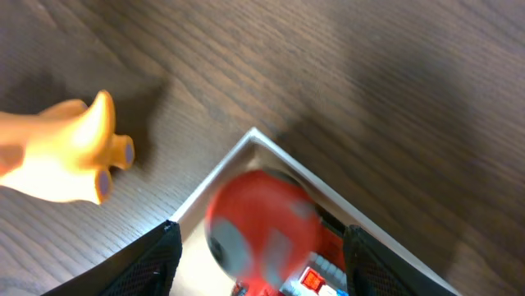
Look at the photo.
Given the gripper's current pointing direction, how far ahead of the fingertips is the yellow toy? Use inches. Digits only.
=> 3.0
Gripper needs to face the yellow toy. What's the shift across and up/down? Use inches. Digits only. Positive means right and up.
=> (-4.7, 0.3)
